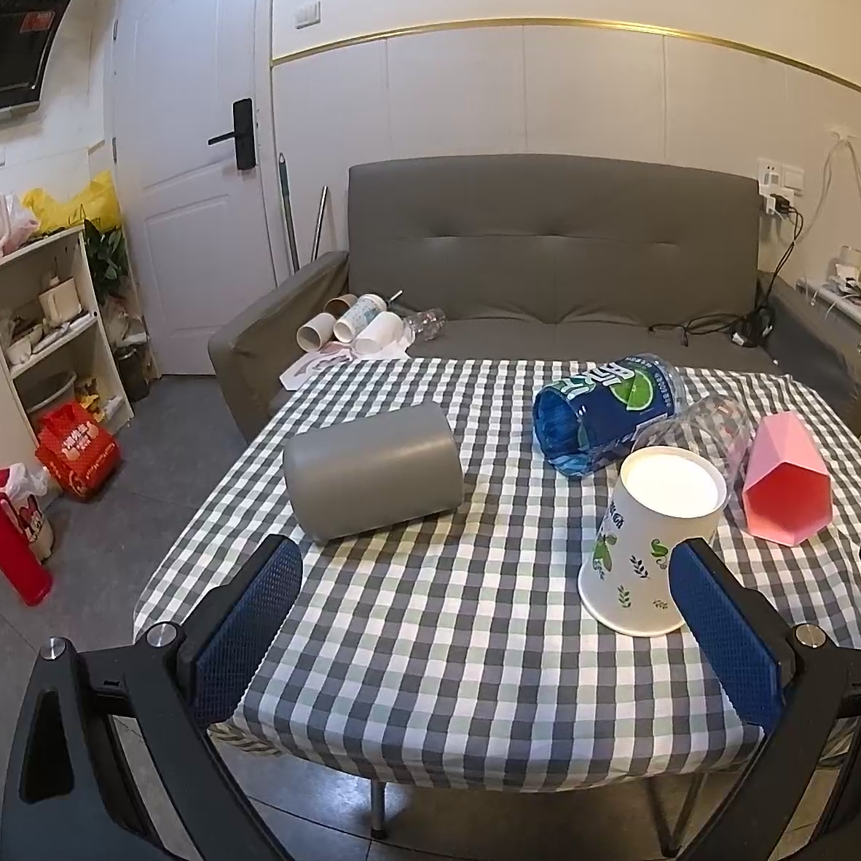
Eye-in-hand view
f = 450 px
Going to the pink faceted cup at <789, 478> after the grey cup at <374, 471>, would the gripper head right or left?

Right.

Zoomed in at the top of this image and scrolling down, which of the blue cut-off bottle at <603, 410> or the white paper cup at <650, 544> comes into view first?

The blue cut-off bottle.

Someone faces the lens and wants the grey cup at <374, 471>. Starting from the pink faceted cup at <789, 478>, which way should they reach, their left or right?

Right.

